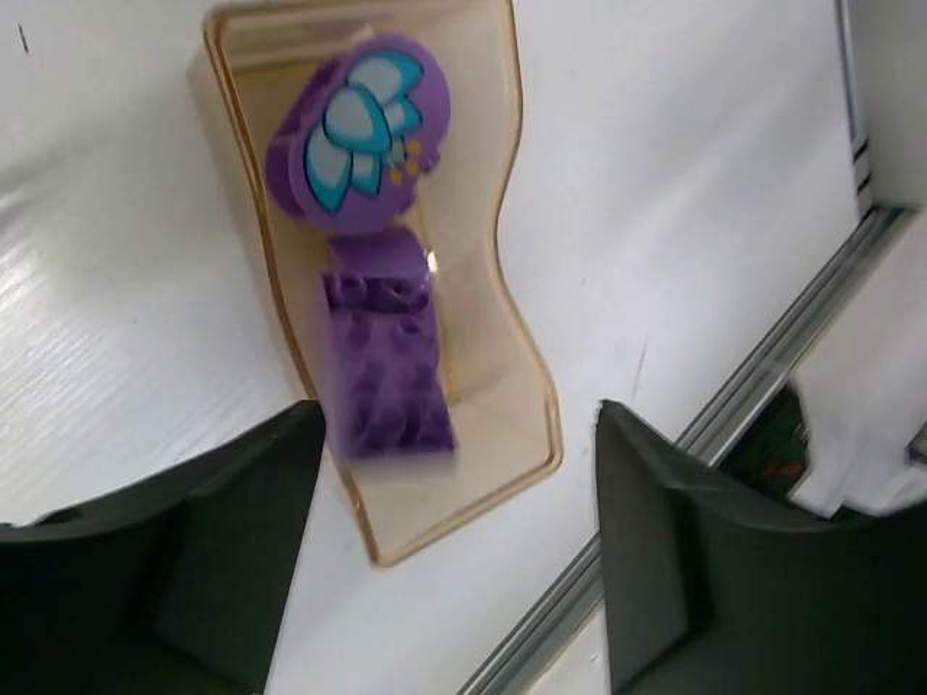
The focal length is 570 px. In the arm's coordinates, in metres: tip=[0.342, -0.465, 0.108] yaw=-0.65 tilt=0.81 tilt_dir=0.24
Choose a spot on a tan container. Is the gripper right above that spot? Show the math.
Tan container: pixel (265, 49)
Going straight down, the gripper lands at: (372, 372)
Error right in the picture ≈ -0.016 m
Error up in the picture ≈ 0.100 m
Picture right, in the arm's axes = (cos(yaw), sin(yaw)) = (cos(-0.65), sin(-0.65)) = (0.796, -0.605)
Picture up, in the arm's axes = (-sin(yaw), cos(yaw)) = (0.605, 0.796)
Move = error right * picture right + error up * picture up = -0.016 * (0.796, -0.605) + 0.100 * (0.605, 0.796) = (0.048, 0.089) m
Goal = tip + move = (0.342, -0.465) + (0.048, 0.089) = (0.390, -0.376) m
Distance to move = sqrt(0.048^2 + 0.089^2) = 0.101 m
Lined up (within 0.02 m)? 0.101 >= 0.02, so no
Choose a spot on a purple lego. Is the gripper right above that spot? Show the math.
Purple lego: pixel (349, 152)
Going straight down, the gripper lands at: (372, 372)
Error right in the picture ≈ -0.001 m
Error up in the picture ≈ 0.068 m
Picture right, in the arm's axes = (cos(yaw), sin(yaw)) = (cos(-0.65), sin(-0.65)) = (0.796, -0.605)
Picture up, in the arm's axes = (-sin(yaw), cos(yaw)) = (0.605, 0.796)
Move = error right * picture right + error up * picture up = -0.001 * (0.796, -0.605) + 0.068 * (0.605, 0.796) = (0.040, 0.055) m
Goal = tip + move = (0.342, -0.465) + (0.040, 0.055) = (0.382, -0.410) m
Distance to move = sqrt(0.040^2 + 0.055^2) = 0.068 m
Lined up (within 0.02 m)? 0.068 >= 0.02, so no
